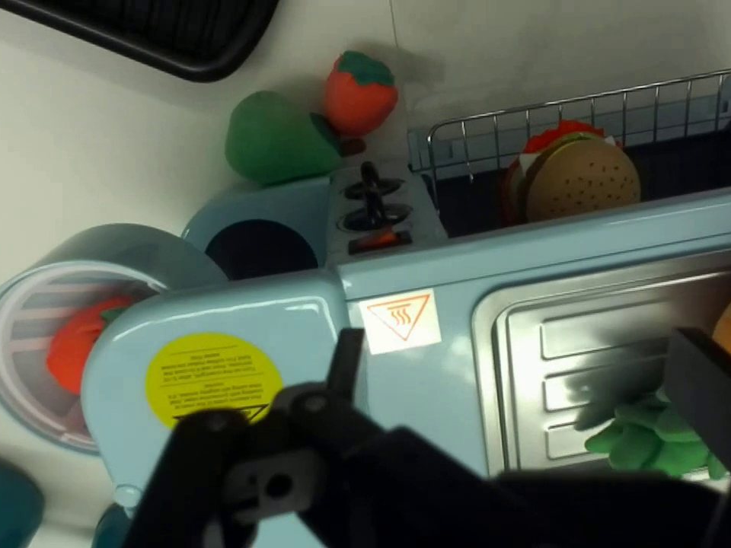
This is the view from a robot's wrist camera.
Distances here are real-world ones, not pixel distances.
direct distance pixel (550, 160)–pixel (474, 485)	25.9 centimetres
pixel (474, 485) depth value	8.4 centimetres
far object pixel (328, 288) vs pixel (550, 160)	Pixel (550, 160)
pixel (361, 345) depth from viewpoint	14.4 centimetres
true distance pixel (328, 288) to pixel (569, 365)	13.6 centimetres
